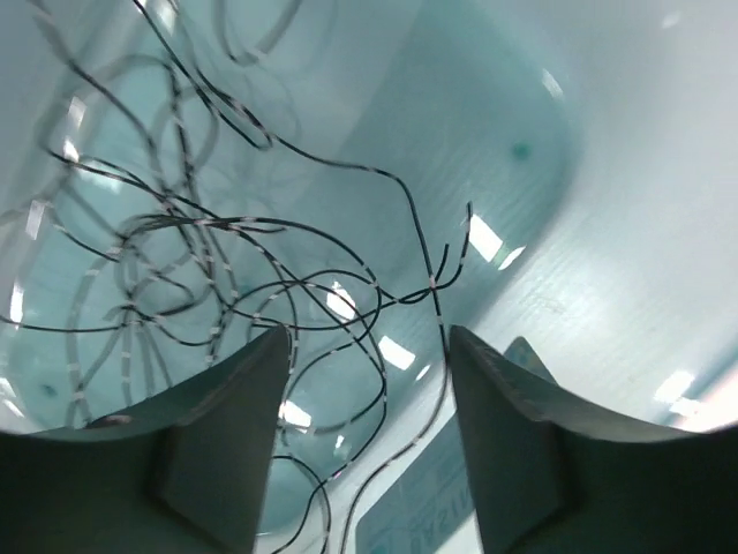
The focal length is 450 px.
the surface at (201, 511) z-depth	8 centimetres
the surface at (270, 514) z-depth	26 centimetres
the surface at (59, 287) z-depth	23 centimetres
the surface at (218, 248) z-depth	22 centimetres
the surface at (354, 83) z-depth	19 centimetres
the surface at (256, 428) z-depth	11 centimetres
